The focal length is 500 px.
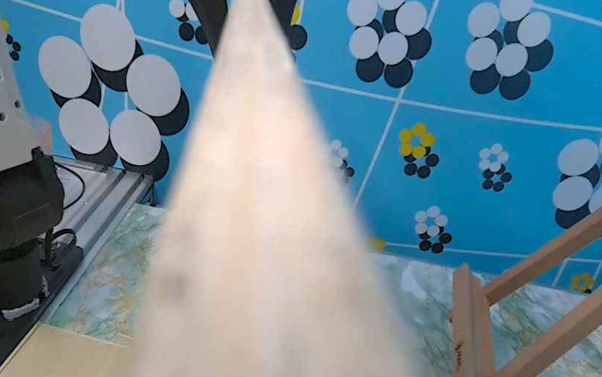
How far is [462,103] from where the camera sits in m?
0.66

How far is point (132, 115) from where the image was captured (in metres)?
0.68

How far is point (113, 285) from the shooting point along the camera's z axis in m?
0.49

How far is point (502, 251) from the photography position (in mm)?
745

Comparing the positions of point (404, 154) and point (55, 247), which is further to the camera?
point (404, 154)

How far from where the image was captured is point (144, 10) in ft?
2.05

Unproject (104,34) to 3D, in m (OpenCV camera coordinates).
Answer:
(-0.255, -0.182, 0.639)

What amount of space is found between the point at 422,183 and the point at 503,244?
5.84 inches

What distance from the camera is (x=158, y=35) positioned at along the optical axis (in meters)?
0.64

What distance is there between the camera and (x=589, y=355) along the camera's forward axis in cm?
58.8

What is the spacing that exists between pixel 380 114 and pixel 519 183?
20.4 centimetres

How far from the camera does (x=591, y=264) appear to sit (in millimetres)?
739

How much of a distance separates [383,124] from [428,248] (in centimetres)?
18.8

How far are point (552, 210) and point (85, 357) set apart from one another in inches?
24.33

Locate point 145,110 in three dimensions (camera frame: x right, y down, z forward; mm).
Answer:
(-214, -97, 674)

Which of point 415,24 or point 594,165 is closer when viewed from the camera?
point 415,24

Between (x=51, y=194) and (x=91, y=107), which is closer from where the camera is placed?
(x=51, y=194)
